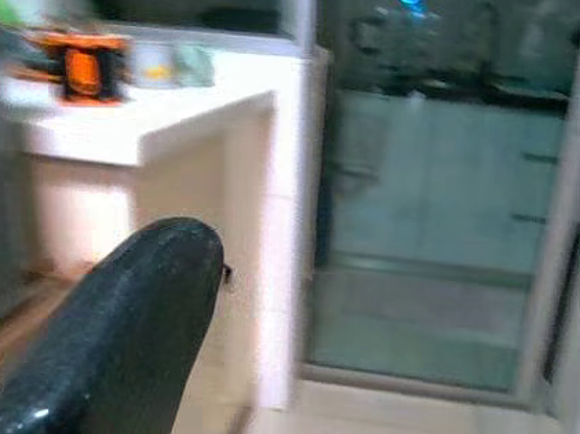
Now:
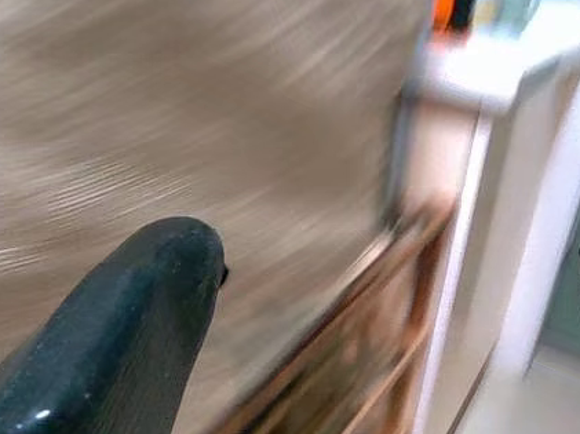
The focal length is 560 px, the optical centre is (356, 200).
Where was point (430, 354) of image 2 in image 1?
hidden
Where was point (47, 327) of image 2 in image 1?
on the gripper
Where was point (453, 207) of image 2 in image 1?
hidden
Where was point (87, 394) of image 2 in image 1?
on the gripper
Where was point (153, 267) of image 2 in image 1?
on the gripper
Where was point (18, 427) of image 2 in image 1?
on the gripper
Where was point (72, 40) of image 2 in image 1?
out of view
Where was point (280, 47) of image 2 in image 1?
out of view
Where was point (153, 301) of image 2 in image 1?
on the gripper
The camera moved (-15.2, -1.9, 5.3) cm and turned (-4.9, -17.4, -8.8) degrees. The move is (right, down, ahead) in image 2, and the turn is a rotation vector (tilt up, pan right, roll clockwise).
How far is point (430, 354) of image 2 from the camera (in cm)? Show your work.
Same point in image 1: hidden, so can't triangulate
Depth by eye ≈ 76.4 cm
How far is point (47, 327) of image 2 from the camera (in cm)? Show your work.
Same point in image 1: it moves with the camera, so can't triangulate
Depth by eye ≈ 6.5 cm
